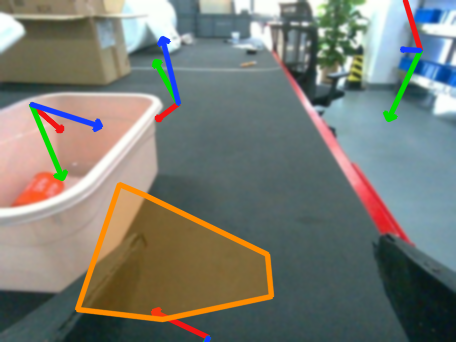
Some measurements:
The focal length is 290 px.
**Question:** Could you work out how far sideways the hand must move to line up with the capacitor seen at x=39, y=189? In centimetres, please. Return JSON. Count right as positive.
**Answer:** {"right_cm": -30.0}

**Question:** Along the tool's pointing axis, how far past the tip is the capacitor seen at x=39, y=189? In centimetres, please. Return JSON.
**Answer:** {"estimate_cm": 27.9}

